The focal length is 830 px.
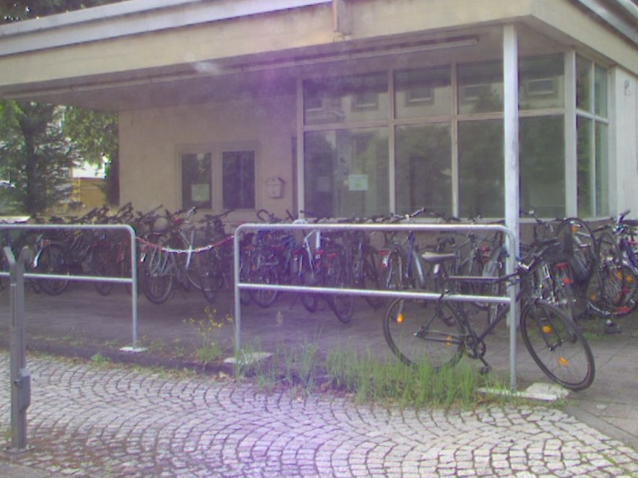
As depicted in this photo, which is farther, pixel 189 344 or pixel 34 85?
pixel 34 85

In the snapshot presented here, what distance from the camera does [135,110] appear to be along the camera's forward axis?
16.0 m

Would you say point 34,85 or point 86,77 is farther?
point 34,85

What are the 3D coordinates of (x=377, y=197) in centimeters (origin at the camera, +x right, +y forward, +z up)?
(94, 1352, 65)

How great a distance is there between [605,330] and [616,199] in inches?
156

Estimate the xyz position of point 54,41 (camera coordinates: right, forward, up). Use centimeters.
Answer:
(-372, 1134, 266)

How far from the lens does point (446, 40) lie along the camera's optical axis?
9.10 m

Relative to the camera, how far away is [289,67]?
10.2 meters

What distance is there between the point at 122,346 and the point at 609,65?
749 centimetres

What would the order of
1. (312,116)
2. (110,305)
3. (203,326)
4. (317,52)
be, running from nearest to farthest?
(203,326) → (317,52) → (110,305) → (312,116)

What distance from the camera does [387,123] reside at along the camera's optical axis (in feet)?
36.7

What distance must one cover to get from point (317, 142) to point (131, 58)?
2837mm

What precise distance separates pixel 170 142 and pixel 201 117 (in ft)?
2.81

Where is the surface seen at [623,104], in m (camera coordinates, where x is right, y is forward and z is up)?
(4.28, 11.82, 1.83)

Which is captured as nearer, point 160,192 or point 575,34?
point 575,34

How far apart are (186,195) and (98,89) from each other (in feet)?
13.7

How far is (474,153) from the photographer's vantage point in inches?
592

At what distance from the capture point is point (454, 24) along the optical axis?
8449 millimetres

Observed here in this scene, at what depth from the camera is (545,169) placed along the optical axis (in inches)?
568

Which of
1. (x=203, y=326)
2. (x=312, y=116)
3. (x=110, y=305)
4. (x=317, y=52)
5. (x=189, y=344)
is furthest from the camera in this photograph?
(x=312, y=116)

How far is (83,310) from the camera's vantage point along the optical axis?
10245 millimetres

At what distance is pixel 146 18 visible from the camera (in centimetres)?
1047

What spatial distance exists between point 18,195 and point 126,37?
3360 centimetres
